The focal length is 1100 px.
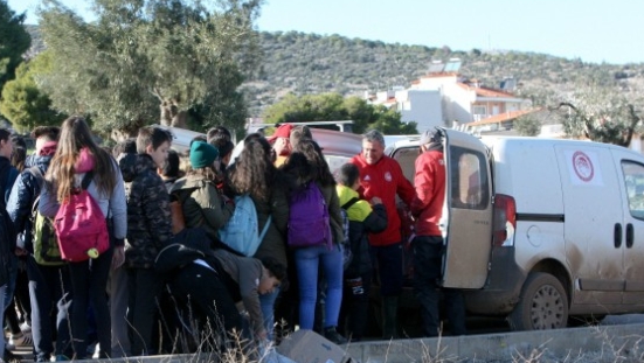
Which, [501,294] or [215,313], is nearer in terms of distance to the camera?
[215,313]

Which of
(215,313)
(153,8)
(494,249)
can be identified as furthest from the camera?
(153,8)

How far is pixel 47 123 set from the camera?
58263mm

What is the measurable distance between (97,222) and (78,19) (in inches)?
1296

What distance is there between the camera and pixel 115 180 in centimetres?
800

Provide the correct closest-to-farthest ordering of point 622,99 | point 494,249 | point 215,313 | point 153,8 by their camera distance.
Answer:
1. point 215,313
2. point 494,249
3. point 153,8
4. point 622,99

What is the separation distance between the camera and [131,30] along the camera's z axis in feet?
129

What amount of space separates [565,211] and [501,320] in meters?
1.84

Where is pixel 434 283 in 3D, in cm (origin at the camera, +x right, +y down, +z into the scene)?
(98, 89, 964)

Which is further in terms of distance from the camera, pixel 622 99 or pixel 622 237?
pixel 622 99

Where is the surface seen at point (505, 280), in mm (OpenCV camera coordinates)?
(1636, 886, 9826)

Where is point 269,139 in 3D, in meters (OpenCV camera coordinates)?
(-0.50, -0.40, 10.52)

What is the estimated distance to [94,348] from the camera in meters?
8.84

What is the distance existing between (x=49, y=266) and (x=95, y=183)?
0.82 metres

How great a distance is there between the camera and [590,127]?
4865 cm

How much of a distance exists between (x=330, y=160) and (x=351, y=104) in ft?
163

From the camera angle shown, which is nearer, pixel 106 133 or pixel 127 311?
pixel 127 311

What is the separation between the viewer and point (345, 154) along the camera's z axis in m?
12.9

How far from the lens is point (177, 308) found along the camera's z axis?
7.74m

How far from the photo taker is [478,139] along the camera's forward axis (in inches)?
395

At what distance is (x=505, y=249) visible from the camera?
9.80 m

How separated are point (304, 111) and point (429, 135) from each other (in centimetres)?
4950

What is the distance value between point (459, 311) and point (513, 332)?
0.52 meters
